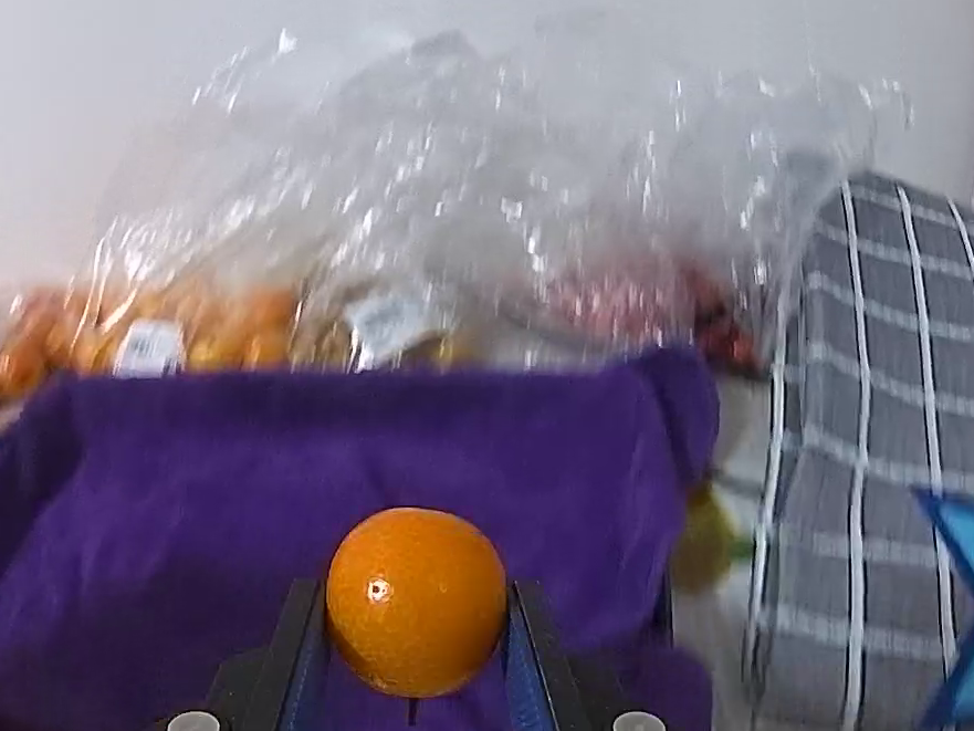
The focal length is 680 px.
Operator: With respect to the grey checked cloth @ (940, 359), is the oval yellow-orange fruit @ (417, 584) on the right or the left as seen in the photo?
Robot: Left
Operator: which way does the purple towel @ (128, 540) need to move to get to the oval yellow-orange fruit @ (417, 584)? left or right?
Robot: Right
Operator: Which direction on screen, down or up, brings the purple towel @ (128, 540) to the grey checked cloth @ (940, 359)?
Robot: Up
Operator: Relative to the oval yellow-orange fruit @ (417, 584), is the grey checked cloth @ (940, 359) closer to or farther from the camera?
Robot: Farther
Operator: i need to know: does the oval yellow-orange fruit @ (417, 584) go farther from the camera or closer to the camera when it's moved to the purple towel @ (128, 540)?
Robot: Farther
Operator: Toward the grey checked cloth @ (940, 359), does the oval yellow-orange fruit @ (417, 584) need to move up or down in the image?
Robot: Up
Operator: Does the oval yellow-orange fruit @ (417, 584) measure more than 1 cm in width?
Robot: Yes
